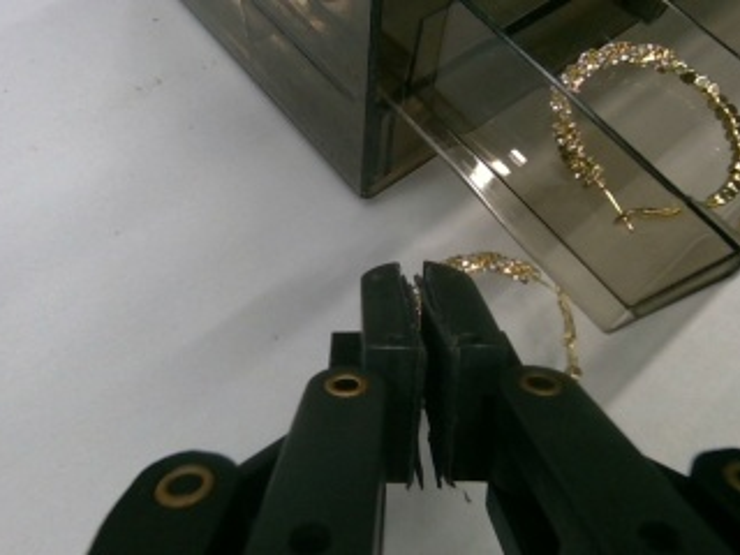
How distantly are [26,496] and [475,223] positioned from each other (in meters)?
0.13

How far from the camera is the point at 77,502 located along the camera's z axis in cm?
10.7

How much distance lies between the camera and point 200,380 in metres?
0.12

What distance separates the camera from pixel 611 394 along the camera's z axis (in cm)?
12.3

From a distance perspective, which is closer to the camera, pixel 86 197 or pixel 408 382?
pixel 408 382

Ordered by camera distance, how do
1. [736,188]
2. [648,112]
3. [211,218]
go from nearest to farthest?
[736,188]
[211,218]
[648,112]

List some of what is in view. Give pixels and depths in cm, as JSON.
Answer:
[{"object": "tabletop", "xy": [533, 287], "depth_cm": 13.3}, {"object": "smoked-plastic drawer", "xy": [607, 232], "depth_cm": 8.4}]

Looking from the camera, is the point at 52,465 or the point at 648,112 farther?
the point at 648,112

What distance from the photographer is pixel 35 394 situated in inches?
4.53

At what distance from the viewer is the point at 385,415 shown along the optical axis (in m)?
0.07

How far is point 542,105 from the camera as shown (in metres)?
0.08

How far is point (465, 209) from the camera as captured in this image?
14.2cm

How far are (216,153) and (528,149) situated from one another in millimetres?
92

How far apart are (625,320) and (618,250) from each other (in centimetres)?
1.3

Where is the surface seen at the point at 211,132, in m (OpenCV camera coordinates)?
(-0.047, -0.043, 0.148)

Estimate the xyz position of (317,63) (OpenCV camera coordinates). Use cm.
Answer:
(-1.2, -4.8, 11.2)

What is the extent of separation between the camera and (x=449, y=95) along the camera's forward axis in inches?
3.97

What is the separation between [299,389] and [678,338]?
0.10m
